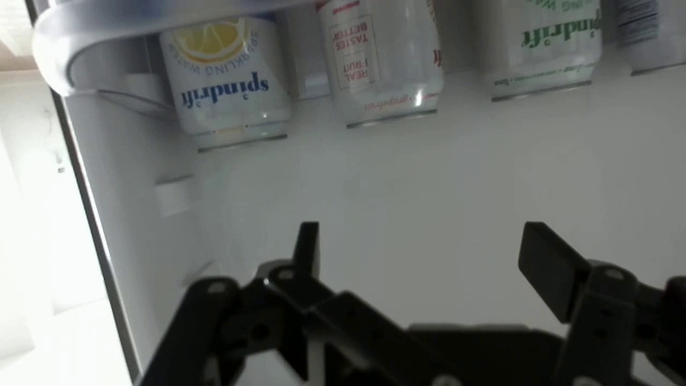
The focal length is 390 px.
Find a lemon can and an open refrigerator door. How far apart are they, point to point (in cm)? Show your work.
Lemon can: at (228, 80), depth ≈ 20.3 cm
Open refrigerator door: at (402, 177), depth ≈ 28.3 cm
Difference across the image ≈ 11.1 cm
Depth difference = 28.3 − 20.3 = 8.0 cm
Distance = √(difference across the image² + depth difference²) = √(11.1² + 8.0²) = 13.7 cm
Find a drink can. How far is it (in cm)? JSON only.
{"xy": [383, 61], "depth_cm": 19.8}
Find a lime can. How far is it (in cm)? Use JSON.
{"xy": [541, 48], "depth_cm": 21.1}
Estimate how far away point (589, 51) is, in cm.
21.3
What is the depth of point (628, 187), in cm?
29.6
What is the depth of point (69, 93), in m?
0.18
